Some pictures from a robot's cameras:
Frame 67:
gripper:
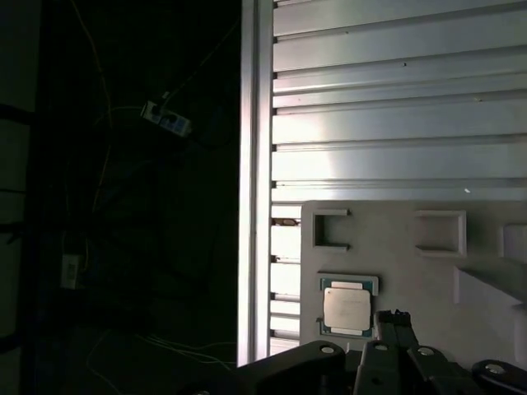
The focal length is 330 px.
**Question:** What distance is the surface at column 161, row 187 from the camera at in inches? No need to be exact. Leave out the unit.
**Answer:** 51

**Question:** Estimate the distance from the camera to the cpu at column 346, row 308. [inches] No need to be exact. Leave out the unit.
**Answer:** 12

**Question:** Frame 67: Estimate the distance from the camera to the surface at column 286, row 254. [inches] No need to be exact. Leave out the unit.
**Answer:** 13

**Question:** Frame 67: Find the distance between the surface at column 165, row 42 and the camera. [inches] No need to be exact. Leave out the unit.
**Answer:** 52

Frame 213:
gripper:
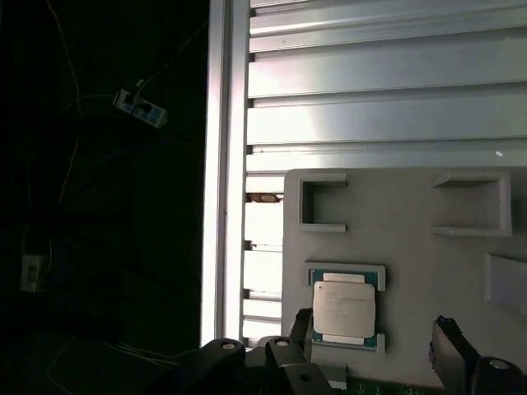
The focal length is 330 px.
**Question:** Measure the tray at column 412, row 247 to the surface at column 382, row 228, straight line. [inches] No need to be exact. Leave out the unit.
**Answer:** 1

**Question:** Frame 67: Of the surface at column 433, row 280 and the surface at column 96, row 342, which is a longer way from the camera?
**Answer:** surface at column 96, row 342

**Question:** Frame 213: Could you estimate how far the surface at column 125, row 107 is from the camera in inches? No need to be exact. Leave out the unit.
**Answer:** 48

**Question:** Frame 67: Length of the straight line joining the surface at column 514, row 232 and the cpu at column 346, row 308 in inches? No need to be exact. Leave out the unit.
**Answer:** 6

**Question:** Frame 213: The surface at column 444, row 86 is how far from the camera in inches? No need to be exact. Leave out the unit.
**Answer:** 9

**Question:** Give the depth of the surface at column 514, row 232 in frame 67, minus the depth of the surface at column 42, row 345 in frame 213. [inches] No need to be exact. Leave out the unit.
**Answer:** -40

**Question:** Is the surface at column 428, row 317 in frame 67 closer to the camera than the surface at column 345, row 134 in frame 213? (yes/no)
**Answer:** No.

